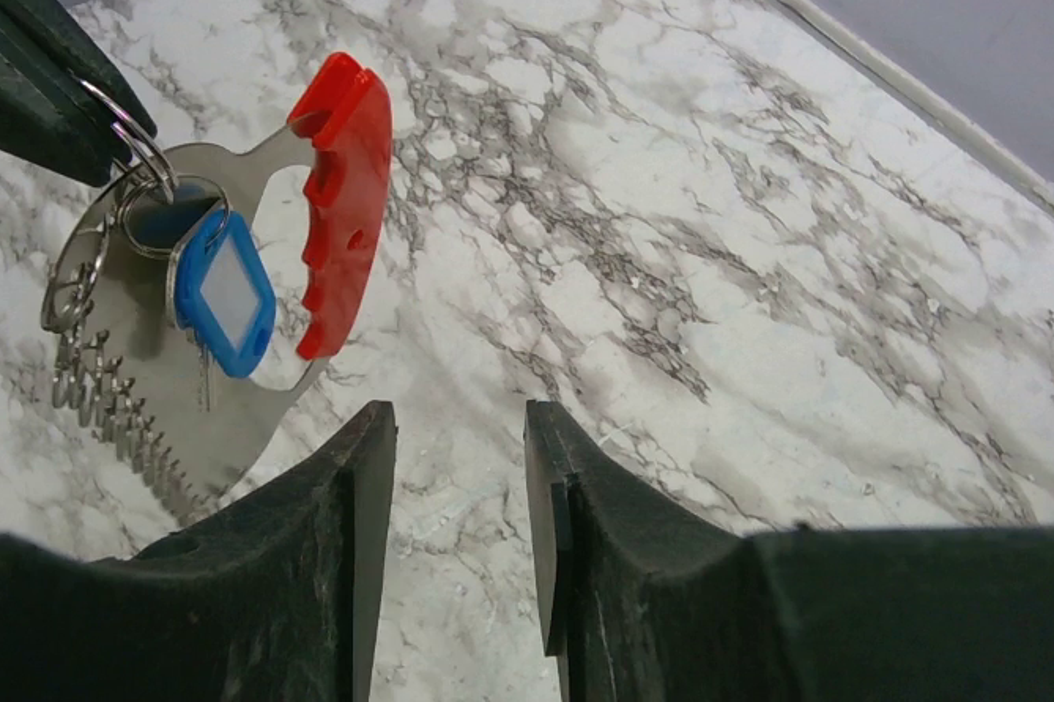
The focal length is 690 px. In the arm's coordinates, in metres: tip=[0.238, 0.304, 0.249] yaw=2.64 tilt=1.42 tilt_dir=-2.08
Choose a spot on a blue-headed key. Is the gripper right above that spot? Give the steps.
Blue-headed key: at (226, 295)
Where the gripper would land: (447, 599)
Offset right in the image ≈ -0.044 m
Offset up in the image ≈ 0.009 m
Image right, in the arm's axes = (cos(yaw), sin(yaw)) = (cos(2.64), sin(2.64)) = (-0.877, 0.481)
Image up, in the arm's axes = (-sin(yaw), cos(yaw)) = (-0.481, -0.877)
Move = offset right · image right + offset up · image up = -0.044 · (-0.877, 0.481) + 0.009 · (-0.481, -0.877) = (0.034, -0.029) m
New position = tip + move = (0.238, 0.304) + (0.034, -0.029) = (0.272, 0.275) m
Distance to move = √(0.034² + (-0.029)²) = 0.045 m
Lined up (within 0.02 m)? 0.045 ≥ 0.02, so no
